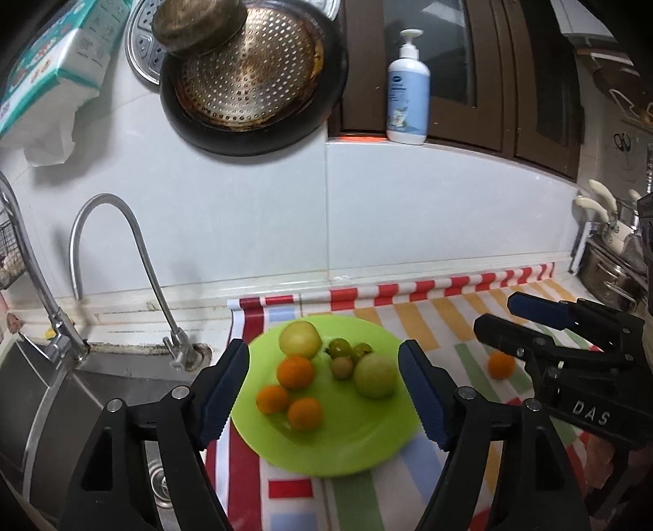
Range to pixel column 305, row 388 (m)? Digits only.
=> 0.264
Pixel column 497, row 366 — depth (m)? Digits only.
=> 0.247
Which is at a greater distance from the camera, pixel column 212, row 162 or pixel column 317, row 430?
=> pixel column 212, row 162
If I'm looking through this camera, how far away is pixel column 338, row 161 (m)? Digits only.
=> 0.294
